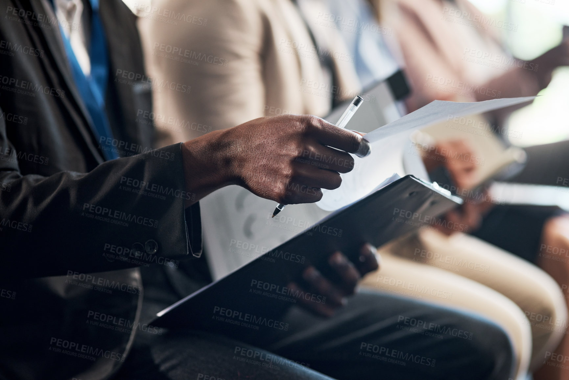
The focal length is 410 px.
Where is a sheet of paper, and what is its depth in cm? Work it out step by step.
Pixel: (441, 114)
Endpoints: (365, 135), (533, 96)
Span in pixels = sqrt((533 - 365)**2 + (135 - 96)**2) = 172 px
Real span ~ 14.3 cm
Distance from the camera = focal length * real span / span in pixels = 410 * 14.3 / 172 = 34.1 cm
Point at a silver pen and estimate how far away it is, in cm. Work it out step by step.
Pixel: (340, 125)
Endpoints: (271, 217), (360, 97)
Span in pixels = sqrt((360 - 271)**2 + (217 - 97)**2) = 149 px
Real span ~ 13.9 cm
Distance from the camera = focal length * real span / span in pixels = 410 * 13.9 / 149 = 38.2 cm
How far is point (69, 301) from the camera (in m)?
0.456
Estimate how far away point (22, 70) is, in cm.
49.0
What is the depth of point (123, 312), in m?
0.479
